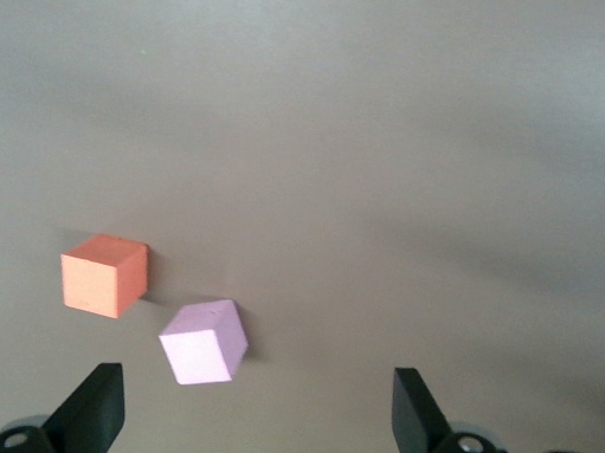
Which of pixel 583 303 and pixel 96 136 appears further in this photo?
pixel 96 136

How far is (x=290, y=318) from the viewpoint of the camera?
0.50 m

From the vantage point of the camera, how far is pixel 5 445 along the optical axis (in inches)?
3.98

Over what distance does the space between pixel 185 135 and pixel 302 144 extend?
0.12 metres

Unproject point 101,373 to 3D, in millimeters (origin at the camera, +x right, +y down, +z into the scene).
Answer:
(-62, 45, 140)

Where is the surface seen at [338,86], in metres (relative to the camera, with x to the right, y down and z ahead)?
(0.031, -0.123, 0.403)

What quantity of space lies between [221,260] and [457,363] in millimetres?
267

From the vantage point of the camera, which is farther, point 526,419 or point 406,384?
point 526,419

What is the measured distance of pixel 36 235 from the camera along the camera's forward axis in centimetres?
51.9

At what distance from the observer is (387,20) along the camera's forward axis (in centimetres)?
37.8

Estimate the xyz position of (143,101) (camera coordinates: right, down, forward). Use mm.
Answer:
(-154, -122, 438)

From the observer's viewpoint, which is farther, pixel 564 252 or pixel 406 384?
pixel 564 252

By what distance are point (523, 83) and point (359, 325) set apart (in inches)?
10.79

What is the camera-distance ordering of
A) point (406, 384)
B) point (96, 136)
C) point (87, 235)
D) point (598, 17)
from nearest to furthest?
point (406, 384) < point (598, 17) < point (96, 136) < point (87, 235)

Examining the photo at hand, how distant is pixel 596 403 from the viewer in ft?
1.53

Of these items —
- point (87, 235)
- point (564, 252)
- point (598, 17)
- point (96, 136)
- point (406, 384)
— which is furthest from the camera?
point (87, 235)

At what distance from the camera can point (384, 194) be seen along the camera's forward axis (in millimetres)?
429

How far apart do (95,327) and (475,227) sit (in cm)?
44.6

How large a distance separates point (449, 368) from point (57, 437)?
1.432 ft

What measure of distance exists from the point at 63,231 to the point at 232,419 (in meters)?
0.30

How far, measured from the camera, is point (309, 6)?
1.260 ft

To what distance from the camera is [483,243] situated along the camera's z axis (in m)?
0.43

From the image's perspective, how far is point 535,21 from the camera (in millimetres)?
360
